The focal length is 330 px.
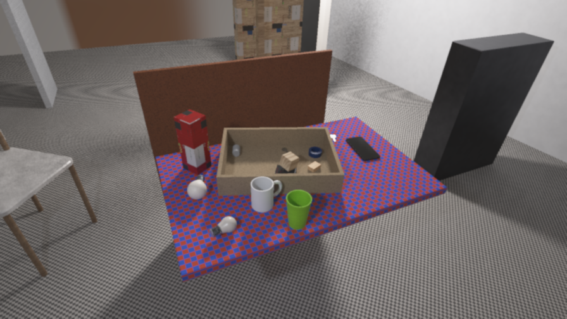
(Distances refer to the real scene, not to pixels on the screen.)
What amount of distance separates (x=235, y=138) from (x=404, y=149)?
1900 mm

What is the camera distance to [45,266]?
170.6 cm

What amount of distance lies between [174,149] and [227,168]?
1.647ft

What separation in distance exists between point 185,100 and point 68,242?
3.757ft

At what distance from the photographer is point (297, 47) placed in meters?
2.624

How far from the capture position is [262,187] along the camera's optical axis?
1.014 m

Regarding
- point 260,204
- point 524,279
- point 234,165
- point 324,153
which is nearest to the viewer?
point 260,204

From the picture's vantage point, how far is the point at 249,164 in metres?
1.176

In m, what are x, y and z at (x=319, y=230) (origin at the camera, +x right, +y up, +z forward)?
(0.103, -0.204, 0.940)

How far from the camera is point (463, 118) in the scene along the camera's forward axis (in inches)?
82.19

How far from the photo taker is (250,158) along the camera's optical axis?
1208 mm

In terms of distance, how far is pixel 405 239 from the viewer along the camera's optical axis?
1.932 metres

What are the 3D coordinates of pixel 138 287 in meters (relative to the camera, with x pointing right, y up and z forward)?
(-0.722, -0.640, 1.625)

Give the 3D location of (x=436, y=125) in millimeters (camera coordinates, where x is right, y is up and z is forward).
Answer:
(1040, 234, 2206)

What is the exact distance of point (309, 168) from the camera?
3.803 feet

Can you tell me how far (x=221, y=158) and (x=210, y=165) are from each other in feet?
0.333

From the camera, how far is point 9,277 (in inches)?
64.91

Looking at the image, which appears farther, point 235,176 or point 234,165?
point 234,165

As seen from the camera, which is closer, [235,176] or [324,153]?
[235,176]

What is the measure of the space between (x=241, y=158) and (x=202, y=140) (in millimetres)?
178

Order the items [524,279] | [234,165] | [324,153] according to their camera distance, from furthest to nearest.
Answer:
[524,279], [324,153], [234,165]

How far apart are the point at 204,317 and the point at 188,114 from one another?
996 millimetres
